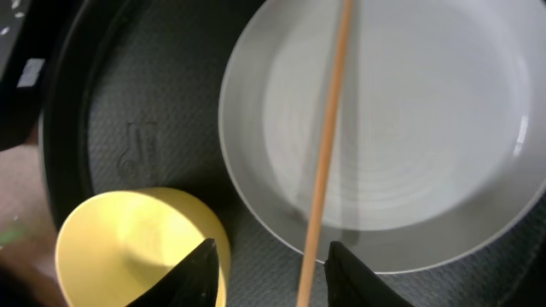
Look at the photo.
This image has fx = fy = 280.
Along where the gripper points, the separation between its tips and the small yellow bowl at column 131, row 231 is 10.4 centimeters.
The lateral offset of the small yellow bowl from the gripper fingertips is 11.3 centimeters left.
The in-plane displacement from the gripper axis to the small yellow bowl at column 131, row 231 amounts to 11.3 centimeters left and 7.9 centimeters down.
